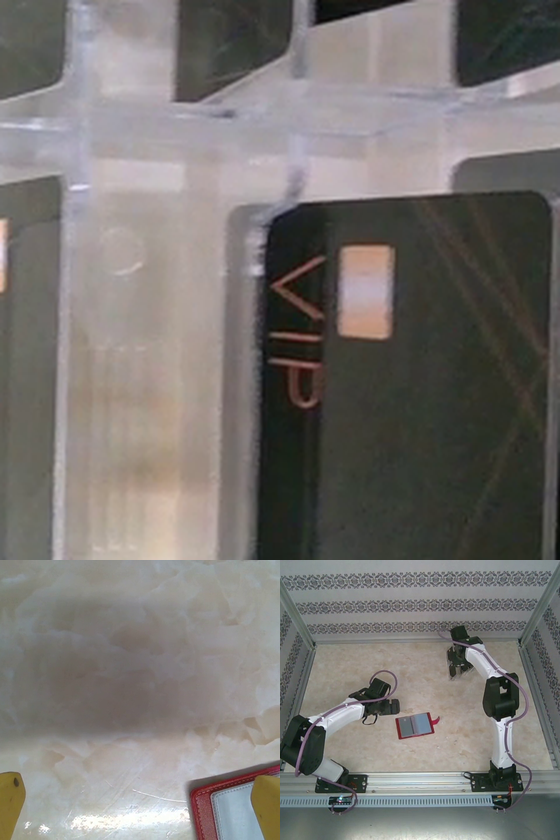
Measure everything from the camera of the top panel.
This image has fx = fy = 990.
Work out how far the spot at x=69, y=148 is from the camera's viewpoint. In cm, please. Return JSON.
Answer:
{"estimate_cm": 12.9}
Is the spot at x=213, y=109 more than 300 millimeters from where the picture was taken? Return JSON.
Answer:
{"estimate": false}
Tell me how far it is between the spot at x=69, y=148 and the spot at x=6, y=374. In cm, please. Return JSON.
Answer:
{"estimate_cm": 3.4}
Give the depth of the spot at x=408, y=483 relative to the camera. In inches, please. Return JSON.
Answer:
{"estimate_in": 4.1}
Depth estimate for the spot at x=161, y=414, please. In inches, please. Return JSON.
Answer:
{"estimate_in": 7.1}
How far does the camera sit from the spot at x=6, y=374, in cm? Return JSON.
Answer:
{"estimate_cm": 14.2}
